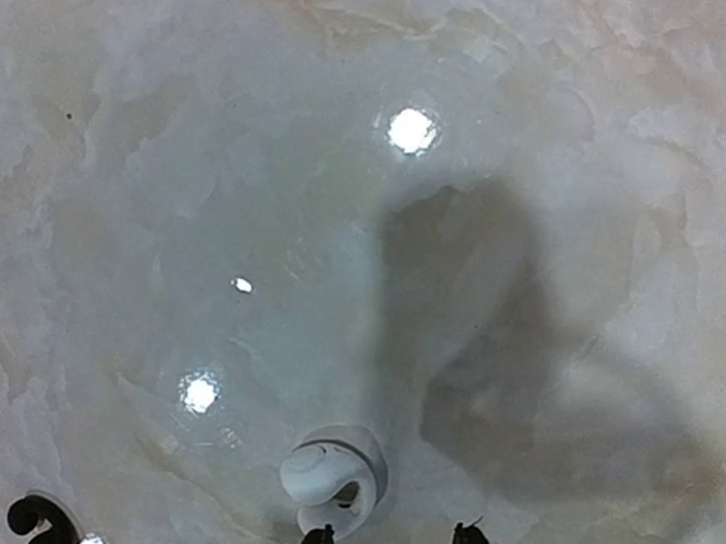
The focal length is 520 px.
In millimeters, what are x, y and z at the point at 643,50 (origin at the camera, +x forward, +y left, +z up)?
(105, -68, 55)

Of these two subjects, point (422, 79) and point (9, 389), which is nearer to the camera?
point (422, 79)

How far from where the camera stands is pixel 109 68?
0.402 feet

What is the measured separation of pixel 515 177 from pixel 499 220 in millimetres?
11

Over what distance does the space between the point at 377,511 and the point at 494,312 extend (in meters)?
0.06

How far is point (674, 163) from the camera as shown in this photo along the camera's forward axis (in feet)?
0.35

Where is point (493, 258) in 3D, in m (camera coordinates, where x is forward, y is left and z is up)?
(0.117, -0.030, 0.003)

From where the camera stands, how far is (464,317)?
0.12 meters

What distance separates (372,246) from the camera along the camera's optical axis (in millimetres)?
120

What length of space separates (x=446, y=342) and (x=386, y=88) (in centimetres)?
6.2

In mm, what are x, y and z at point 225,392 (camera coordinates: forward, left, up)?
(130, 37, -32)

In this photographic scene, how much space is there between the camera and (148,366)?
13.3 cm

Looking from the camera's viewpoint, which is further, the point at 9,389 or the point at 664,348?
the point at 9,389

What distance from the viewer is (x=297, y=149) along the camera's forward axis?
0.391 feet

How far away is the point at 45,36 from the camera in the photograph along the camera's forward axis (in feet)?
0.41

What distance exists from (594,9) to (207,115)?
0.10m

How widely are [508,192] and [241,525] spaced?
0.12 m

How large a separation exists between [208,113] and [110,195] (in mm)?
36

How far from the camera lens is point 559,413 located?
120mm

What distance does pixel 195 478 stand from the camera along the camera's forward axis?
13.6 centimetres
